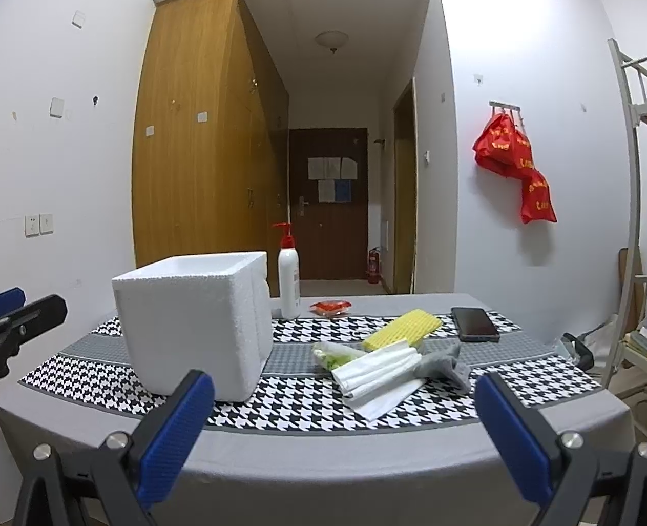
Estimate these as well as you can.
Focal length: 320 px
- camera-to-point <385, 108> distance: 3.3 m.
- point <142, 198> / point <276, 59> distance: 2.1 m.
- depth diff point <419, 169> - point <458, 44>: 0.9 m.
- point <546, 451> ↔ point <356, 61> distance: 3.6 m.
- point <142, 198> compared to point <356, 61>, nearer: Point <142, 198>.
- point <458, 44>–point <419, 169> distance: 1.0 m.
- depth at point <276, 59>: 2.7 m.
